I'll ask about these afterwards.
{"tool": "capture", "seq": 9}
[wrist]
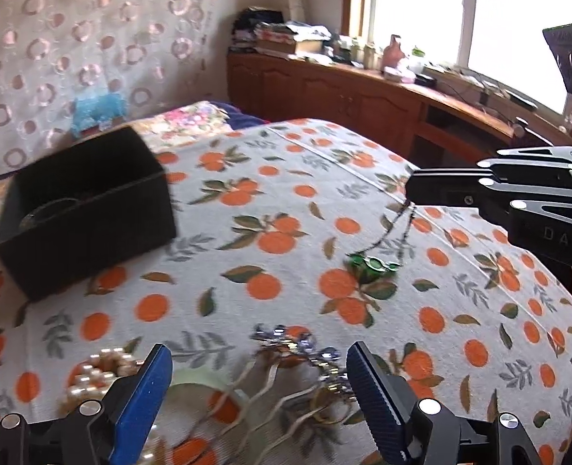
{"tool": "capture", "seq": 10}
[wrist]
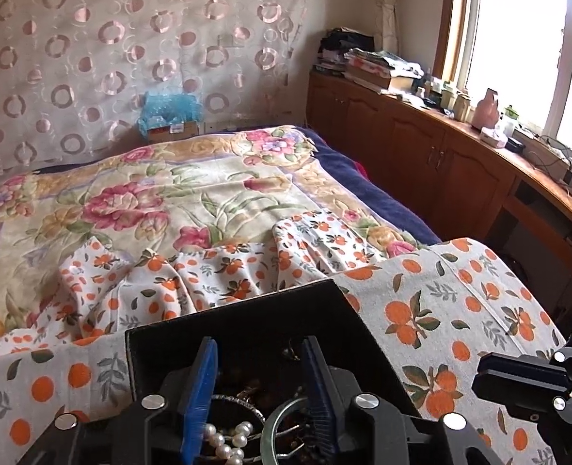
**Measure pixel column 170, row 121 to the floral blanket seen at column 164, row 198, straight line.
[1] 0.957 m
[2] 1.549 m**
1

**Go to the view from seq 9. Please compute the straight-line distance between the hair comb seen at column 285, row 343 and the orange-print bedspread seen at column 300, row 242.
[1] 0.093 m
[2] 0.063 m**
1

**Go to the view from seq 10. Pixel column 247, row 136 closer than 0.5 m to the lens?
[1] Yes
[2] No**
2

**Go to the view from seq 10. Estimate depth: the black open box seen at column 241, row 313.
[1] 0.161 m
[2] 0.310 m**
1

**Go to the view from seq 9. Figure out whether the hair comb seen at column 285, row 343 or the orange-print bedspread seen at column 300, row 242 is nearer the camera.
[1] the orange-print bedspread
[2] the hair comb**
2

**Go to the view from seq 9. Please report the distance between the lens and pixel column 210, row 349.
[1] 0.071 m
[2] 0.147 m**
2

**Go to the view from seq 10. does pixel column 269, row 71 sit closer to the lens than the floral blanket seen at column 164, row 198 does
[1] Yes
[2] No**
2

